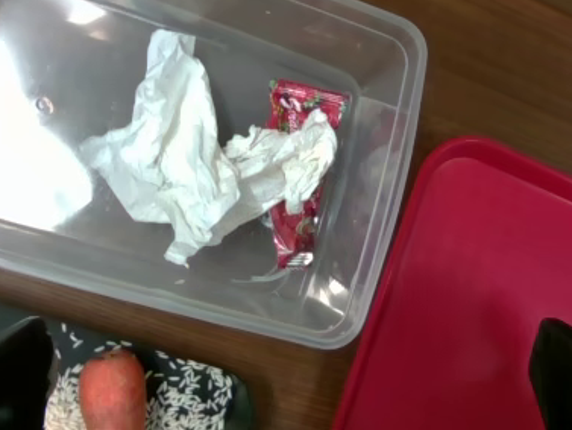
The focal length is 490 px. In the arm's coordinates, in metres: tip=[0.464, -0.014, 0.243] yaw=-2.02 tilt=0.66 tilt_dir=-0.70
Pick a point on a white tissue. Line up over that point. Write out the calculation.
White tissue: at (185, 184)
Where the gripper would land: (226, 283)
Gap right in the image ≈ -0.029 m
Gap up in the image ≈ 0.062 m
Image right, in the arm's axes = (cos(yaw), sin(yaw)) = (cos(-2.02), sin(-2.02)) = (-0.434, -0.901)
Image up, in the arm's axes = (-sin(yaw), cos(yaw)) = (0.901, -0.434)
Move = gap right × image right + gap up × image up = -0.029 × (-0.434, -0.901) + 0.062 × (0.901, -0.434) = (0.068, -0.001) m
Goal = tip + move = (0.464, -0.014) + (0.068, -0.001) = (0.532, -0.015) m
Length of the move = √(0.068² + (-0.001)²) = 0.068 m
Lined up to begin with (within 0.02 m)? 0.068 ≥ 0.02, so no
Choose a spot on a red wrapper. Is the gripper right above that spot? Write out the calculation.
Red wrapper: at (298, 99)
Where the gripper would land: (226, 283)
Gap right in the image ≈ 0.045 m
Gap up in the image ≈ 0.127 m
Image right, in the arm's axes = (cos(yaw), sin(yaw)) = (cos(-2.02), sin(-2.02)) = (-0.434, -0.901)
Image up, in the arm's axes = (-sin(yaw), cos(yaw)) = (0.901, -0.434)
Move = gap right × image right + gap up × image up = 0.045 × (-0.434, -0.901) + 0.127 × (0.901, -0.434) = (0.095, -0.096) m
Goal = tip + move = (0.464, -0.014) + (0.095, -0.096) = (0.559, -0.110) m
Length of the move = √(0.095² + (-0.096)²) = 0.135 m
Lined up (within 0.02 m)? 0.135 ≥ 0.02, so no
